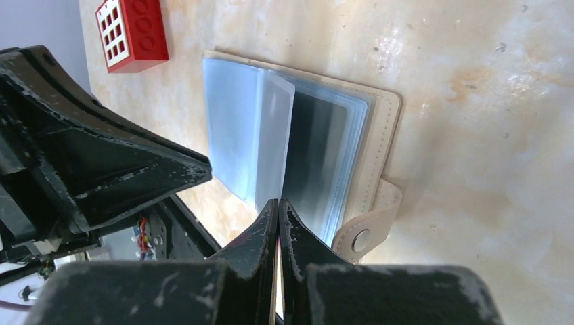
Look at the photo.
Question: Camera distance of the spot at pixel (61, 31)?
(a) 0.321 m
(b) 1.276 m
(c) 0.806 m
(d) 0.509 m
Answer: d

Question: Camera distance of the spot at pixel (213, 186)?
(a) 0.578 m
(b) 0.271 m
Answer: b

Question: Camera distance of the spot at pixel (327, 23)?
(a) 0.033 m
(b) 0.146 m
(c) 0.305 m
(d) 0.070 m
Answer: b

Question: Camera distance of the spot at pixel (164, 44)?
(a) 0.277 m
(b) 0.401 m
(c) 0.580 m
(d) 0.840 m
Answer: a

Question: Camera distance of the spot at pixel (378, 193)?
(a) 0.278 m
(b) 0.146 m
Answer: b

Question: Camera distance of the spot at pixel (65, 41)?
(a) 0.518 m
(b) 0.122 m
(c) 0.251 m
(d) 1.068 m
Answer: a

